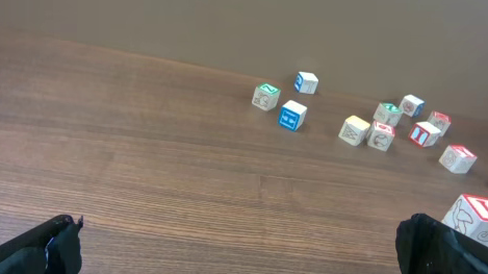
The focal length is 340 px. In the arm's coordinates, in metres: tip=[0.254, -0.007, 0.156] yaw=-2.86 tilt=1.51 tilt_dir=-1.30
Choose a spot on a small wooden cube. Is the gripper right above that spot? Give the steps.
Small wooden cube: pixel (476, 217)
Where the gripper would land: below the picture
Gap right in the picture ≈ 0.217 m
Gap up in the picture ≈ 0.131 m
Picture right, in the arm's axes = (cos(yaw), sin(yaw)) = (cos(-2.86), sin(-2.86)) = (-0.961, -0.278)
Picture up, in the arm's axes = (-sin(yaw), cos(yaw)) = (0.278, -0.961)
Move = gap right * picture right + gap up * picture up = 0.217 * (-0.961, -0.278) + 0.131 * (0.278, -0.961) = (-0.172, -0.186) m
Target = tip + move = (0.254, -0.007) + (-0.172, -0.186) = (0.082, -0.193) m
Length of the move = sqrt((-0.172)^2 + (-0.186)^2) = 0.253 m
Lined up (within 0.02 m)? 0.253 >= 0.02, so no
